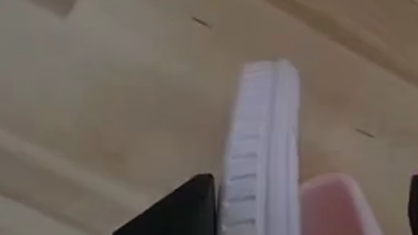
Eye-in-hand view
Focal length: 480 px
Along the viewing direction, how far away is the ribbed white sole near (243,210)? 106 millimetres
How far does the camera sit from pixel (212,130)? 190 millimetres
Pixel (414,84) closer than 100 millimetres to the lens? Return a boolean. false
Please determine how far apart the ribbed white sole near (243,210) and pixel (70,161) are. 104 millimetres
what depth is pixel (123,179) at 192 millimetres
